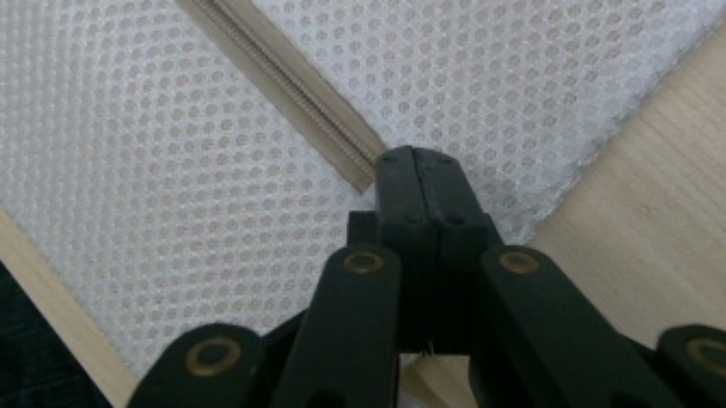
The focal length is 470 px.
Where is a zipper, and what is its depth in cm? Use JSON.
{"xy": [245, 35], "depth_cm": 10.6}
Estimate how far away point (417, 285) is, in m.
0.073
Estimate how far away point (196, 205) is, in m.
0.106
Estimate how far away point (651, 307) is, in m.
0.104
